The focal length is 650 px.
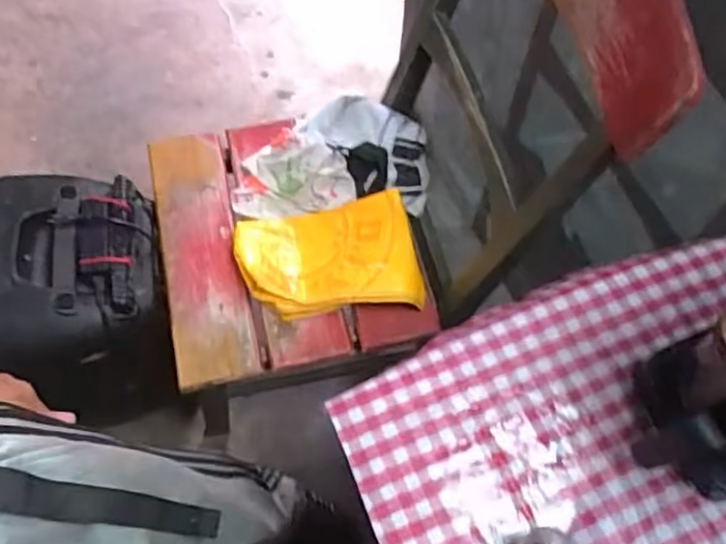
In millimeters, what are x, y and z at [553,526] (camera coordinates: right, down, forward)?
(159, 213, 557)

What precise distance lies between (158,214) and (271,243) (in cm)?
17.3

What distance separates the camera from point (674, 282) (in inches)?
25.54

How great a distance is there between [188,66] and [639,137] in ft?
4.15

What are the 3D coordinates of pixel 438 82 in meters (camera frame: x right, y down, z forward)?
(0.139, -0.353, 1.208)

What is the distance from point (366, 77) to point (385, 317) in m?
0.82

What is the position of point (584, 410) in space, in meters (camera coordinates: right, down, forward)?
(0.200, 0.125, 0.601)

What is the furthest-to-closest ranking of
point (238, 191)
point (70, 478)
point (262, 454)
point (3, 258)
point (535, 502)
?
point (262, 454) > point (238, 191) > point (3, 258) > point (535, 502) > point (70, 478)

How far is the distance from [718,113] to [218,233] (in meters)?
0.66

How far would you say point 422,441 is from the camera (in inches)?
23.23

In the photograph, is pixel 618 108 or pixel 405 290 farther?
pixel 405 290

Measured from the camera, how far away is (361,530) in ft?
3.67

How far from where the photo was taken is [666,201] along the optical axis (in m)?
0.82

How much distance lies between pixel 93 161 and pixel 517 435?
124.2 centimetres

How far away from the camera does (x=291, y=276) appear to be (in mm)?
886

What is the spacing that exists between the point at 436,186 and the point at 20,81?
3.376 feet

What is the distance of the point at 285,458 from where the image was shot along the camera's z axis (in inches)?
47.94

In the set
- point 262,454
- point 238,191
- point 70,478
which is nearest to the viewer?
point 70,478

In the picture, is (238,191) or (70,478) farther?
(238,191)

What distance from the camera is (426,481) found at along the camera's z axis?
0.57 meters

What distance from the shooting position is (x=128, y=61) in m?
1.55

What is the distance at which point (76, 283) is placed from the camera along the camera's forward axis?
0.86m

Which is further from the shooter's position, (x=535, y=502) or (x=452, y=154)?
(x=452, y=154)
